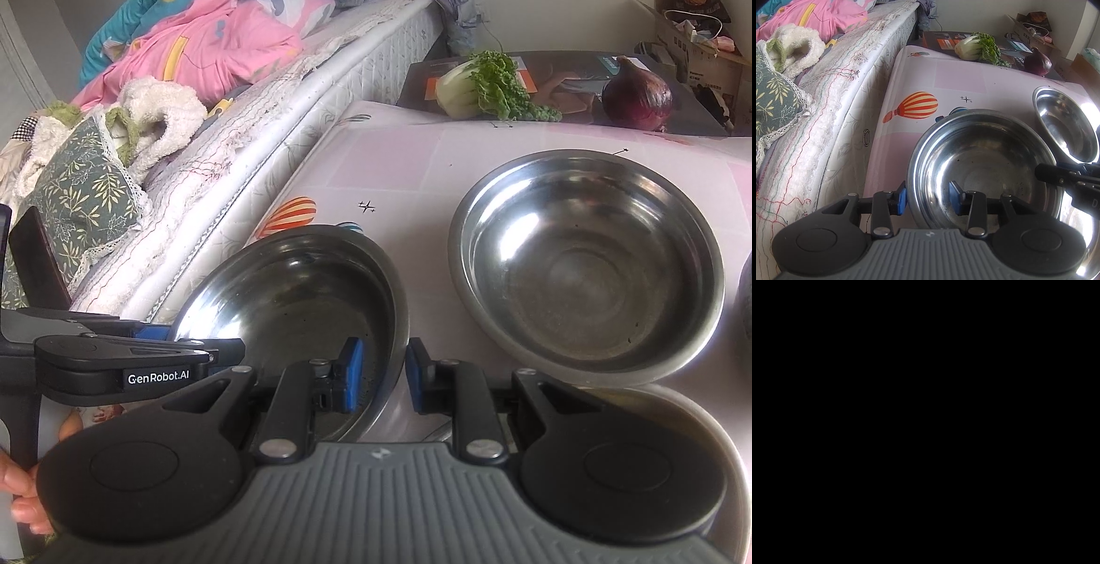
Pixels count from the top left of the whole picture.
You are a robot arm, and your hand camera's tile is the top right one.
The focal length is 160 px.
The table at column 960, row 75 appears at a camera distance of 298 millimeters.
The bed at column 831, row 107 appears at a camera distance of 200 millimeters.
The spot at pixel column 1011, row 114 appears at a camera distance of 248 millimeters.
